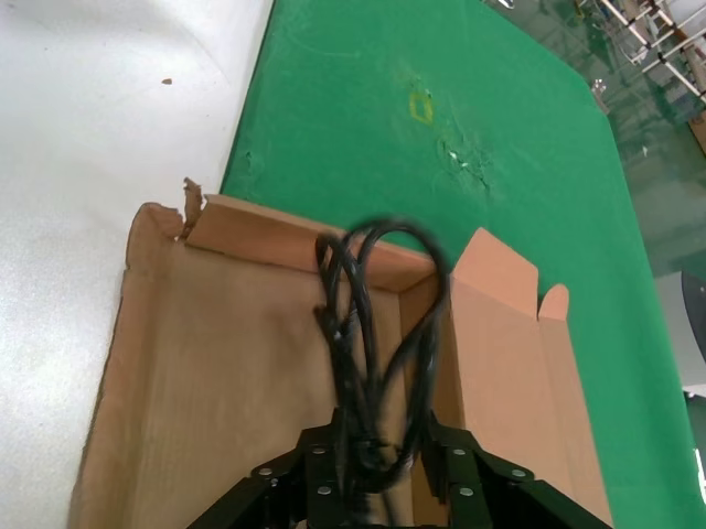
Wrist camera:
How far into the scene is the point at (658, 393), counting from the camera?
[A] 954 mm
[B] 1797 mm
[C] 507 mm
C
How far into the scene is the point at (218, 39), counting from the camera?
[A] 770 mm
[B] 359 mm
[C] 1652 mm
B
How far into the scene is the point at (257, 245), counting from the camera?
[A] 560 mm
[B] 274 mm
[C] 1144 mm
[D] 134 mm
B
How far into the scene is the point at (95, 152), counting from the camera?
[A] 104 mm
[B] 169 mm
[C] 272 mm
C
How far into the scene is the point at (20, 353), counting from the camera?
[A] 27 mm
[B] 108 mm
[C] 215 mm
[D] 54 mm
C
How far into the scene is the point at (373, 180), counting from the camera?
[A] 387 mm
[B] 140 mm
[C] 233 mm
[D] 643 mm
A
